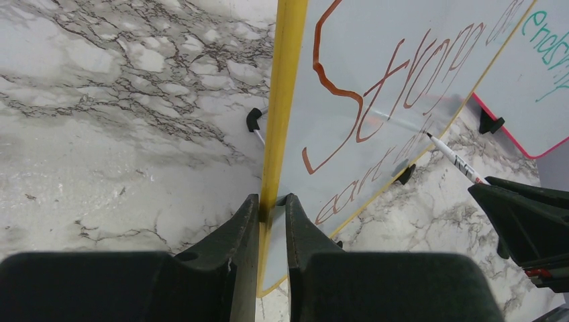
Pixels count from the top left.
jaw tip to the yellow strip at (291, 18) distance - 94 millimetres
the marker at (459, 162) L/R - right
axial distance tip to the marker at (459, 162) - 111 millimetres
